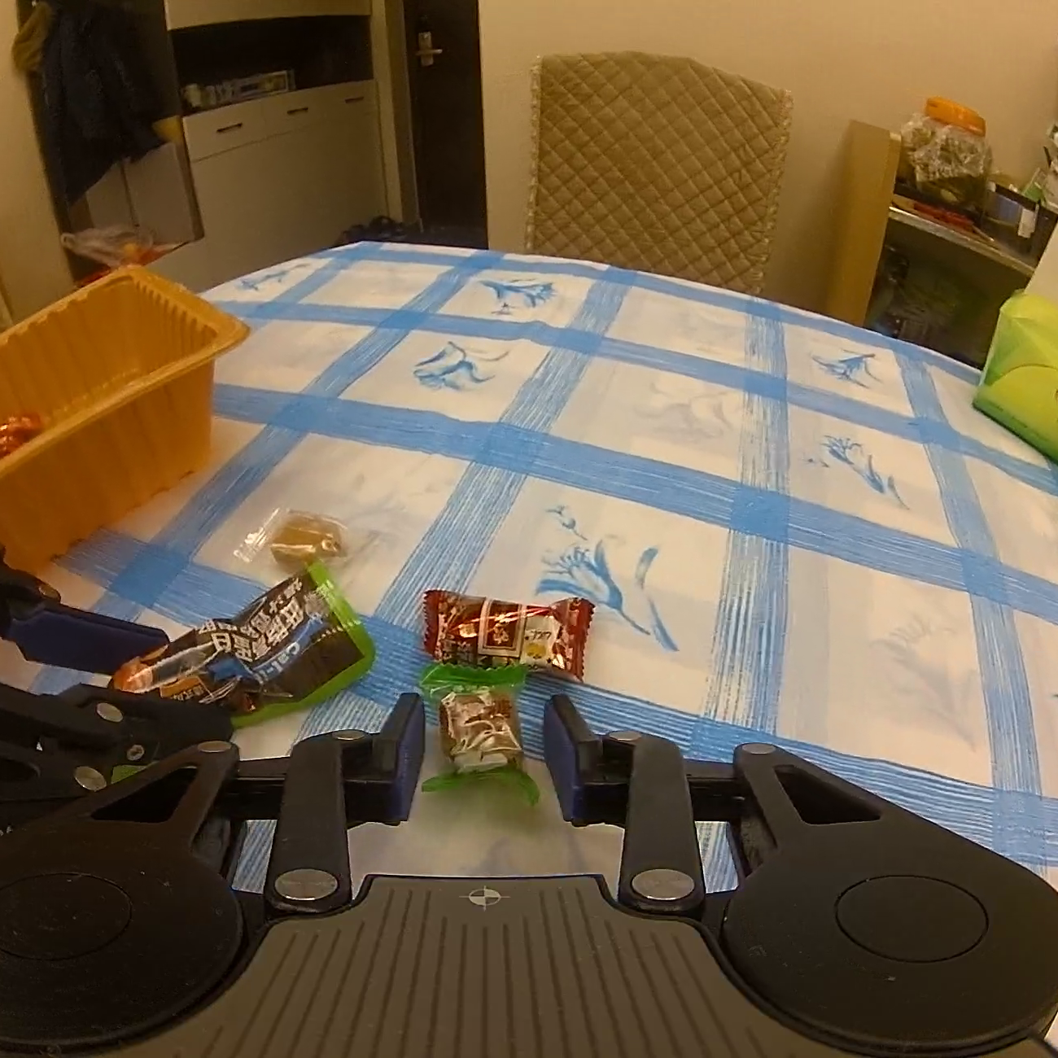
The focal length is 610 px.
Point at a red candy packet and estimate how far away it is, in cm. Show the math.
Position in the image: (469, 630)
Edge pixels: (425, 620), (586, 639)
Size in pixels = sqrt((586 - 425)^2 + (639 - 620)^2) = 162 px
Physical size: about 4.8 cm
Distance = focal length * physical size / size in pixels = 610 * 4.8 / 162 = 18.1 cm
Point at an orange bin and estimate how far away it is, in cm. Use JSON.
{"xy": [111, 365], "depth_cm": 33.1}
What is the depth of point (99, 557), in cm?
22.3
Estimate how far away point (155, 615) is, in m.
0.20
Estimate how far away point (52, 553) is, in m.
0.22
